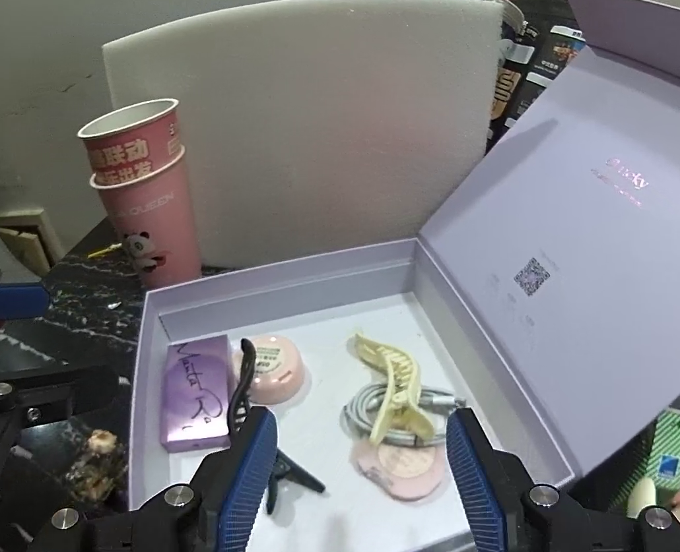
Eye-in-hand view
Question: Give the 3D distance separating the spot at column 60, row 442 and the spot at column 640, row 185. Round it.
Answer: ~44 centimeters

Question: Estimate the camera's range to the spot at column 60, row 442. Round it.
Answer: ~25 centimeters

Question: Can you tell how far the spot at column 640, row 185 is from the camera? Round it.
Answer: ~18 centimeters

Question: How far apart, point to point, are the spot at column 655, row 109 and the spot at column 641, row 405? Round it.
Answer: ~18 centimeters

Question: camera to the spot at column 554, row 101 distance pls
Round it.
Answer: ~26 centimeters

